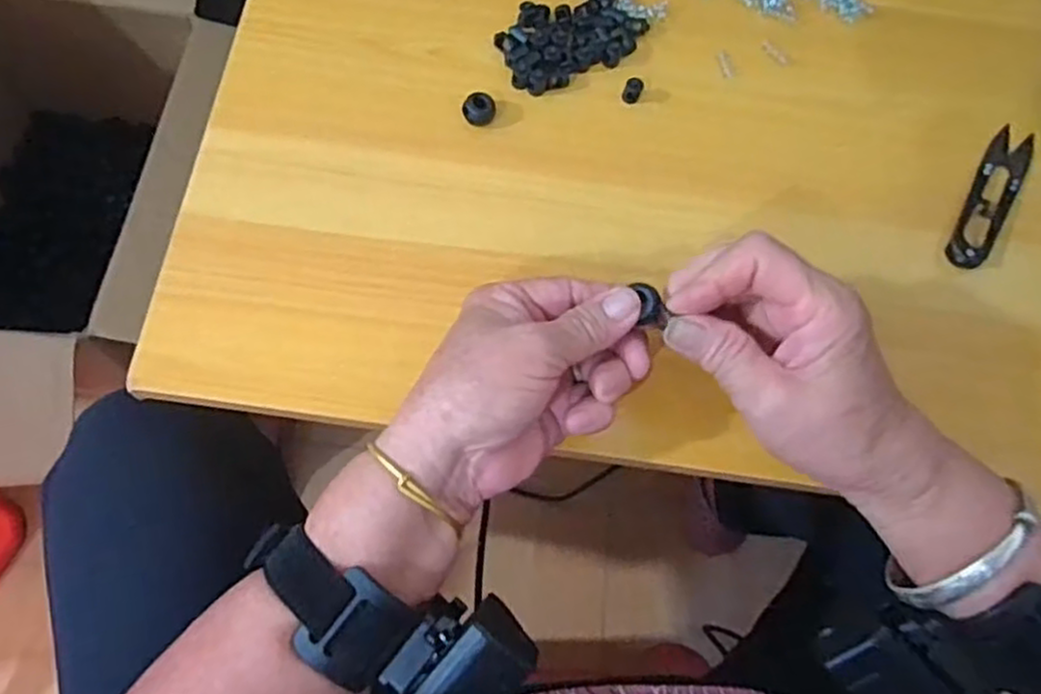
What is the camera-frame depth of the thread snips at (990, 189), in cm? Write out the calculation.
Edge pixels: (1028, 134), (968, 271)
Physical span parallel to the image plane ≈ 7.9 cm
Apparent span = sqrt((1028 - 968)^2 + (271 - 134)^2) = 150 px
Focal length ≈ 740 px
Distance from the camera = focal length * physical span / apparent span = 740 * 7.9 / 150 = 39.0 cm
